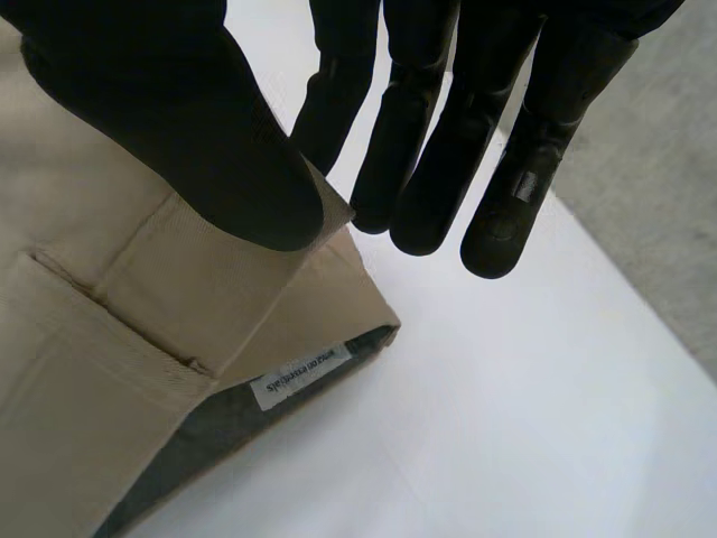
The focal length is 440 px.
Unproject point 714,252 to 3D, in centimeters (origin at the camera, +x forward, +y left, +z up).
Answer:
(57.4, -47.2, 1.7)

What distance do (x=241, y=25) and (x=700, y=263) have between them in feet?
2.132

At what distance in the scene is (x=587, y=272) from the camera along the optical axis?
0.592 metres

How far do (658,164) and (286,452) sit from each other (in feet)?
1.991

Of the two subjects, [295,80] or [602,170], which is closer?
[295,80]

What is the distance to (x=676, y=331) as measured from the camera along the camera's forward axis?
0.626 metres

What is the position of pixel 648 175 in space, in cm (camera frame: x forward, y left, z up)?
(59.5, -39.9, 12.2)

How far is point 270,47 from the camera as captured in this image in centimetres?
47.8

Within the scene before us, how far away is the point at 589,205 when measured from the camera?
2.136 feet

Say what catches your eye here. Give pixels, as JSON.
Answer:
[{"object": "white label", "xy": [298, 379]}]

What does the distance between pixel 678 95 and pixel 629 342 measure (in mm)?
316

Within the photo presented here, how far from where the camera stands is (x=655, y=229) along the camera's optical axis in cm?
60.8

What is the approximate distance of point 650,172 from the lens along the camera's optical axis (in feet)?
1.941

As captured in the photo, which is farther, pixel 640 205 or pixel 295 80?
pixel 640 205

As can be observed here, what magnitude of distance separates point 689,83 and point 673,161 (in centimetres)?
9.5

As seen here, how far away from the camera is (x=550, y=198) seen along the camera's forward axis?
65.1 cm

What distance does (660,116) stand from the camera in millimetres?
567
